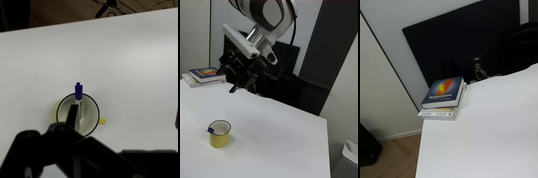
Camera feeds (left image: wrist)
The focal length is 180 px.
### Quick one: depth of the marker near (78, 92)?
a. 17.5 cm
b. 36.6 cm
b

### Quick one: depth of the spot at (3, 130)?
a. 22.8 cm
b. 41.3 cm
b

### Quick one: depth of the spot at (62, 103)?
a. 19.8 cm
b. 39.6 cm
b

### Quick one: depth of the mug near (91, 111)?
a. 19.6 cm
b. 60.7 cm
c. 41.7 cm
d. 28.6 cm
c

